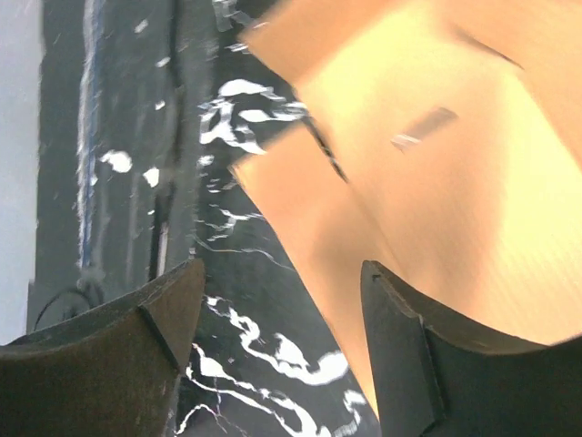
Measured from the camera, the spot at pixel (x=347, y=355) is 21.2 cm away.
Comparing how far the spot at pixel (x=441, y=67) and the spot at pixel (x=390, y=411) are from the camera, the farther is the spot at pixel (x=441, y=67).
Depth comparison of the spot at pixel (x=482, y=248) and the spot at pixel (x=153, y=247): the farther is the spot at pixel (x=153, y=247).
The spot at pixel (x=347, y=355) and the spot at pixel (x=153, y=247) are 15.3 cm apart.
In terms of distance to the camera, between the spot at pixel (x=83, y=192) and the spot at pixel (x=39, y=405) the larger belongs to the spot at pixel (x=83, y=192).
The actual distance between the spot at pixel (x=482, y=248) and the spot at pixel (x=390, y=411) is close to 11.0 cm.
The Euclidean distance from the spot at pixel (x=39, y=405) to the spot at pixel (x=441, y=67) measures 19.2 cm.
